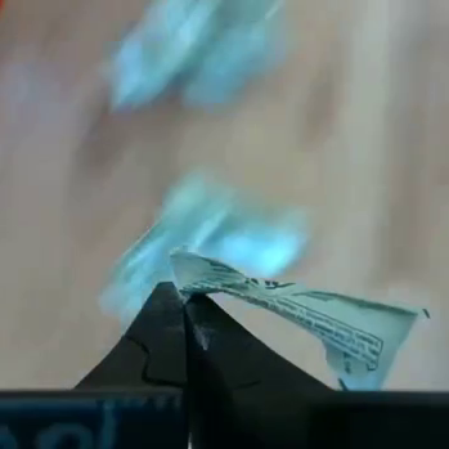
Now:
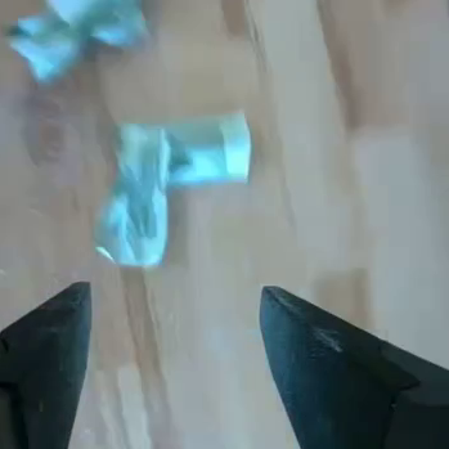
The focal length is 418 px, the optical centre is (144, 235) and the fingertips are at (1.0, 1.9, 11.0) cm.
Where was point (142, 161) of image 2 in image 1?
[191, 210]
